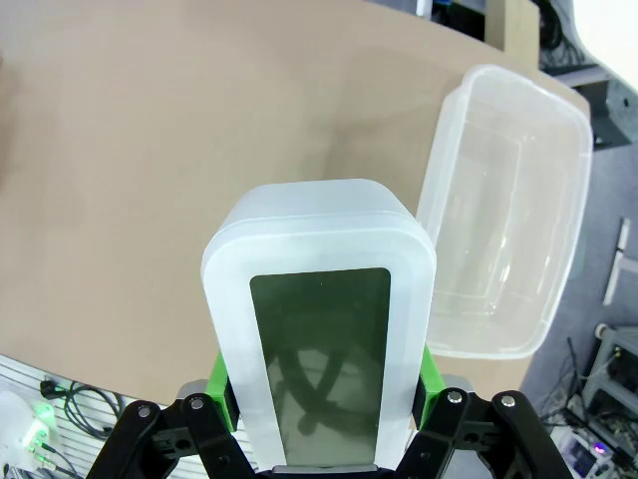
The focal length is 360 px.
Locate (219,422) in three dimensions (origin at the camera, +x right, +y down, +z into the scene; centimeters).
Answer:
(-2.8, 5.0, 9.2)

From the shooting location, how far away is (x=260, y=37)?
15.18 inches

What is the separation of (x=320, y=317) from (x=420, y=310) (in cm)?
2.8

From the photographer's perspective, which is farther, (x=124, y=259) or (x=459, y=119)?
(x=124, y=259)

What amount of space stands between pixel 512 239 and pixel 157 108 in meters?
0.513

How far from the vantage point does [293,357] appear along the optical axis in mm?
104

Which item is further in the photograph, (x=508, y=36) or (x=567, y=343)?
(x=567, y=343)

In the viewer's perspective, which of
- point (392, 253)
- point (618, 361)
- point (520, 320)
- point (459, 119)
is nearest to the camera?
point (392, 253)

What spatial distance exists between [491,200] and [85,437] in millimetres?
915

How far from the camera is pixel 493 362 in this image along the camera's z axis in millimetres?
526

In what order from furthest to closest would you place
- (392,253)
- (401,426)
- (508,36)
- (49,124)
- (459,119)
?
(508,36) > (49,124) > (459,119) > (401,426) > (392,253)

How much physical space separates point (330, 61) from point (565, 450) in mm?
2656

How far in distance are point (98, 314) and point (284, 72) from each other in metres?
0.400

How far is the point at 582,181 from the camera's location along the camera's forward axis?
14.71 inches

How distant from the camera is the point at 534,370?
167.6 cm

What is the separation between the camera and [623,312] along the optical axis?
1.710m

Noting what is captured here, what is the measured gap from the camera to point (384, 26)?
0.399 metres

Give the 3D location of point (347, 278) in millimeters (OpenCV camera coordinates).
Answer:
(7, 8, 94)

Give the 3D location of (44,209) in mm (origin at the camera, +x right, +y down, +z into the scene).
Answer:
(-370, -50, 389)

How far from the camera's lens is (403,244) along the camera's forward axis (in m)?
0.091

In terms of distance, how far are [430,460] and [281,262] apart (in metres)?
0.063

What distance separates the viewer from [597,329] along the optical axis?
66.42 inches

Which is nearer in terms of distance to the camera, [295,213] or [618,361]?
[295,213]
